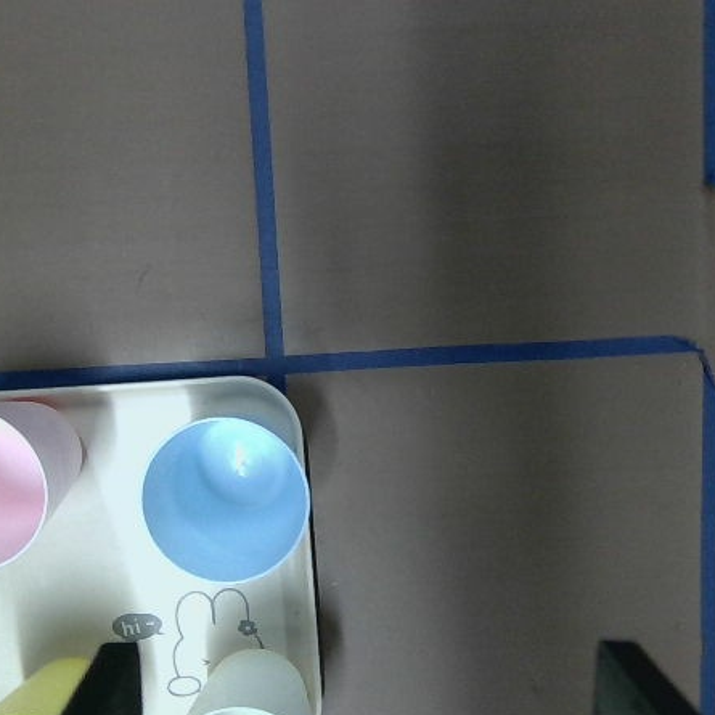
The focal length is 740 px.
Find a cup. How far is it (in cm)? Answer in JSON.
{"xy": [225, 490], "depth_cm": 41.6}
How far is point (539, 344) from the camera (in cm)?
40.8
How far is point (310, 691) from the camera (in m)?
0.429
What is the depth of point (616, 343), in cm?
40.7
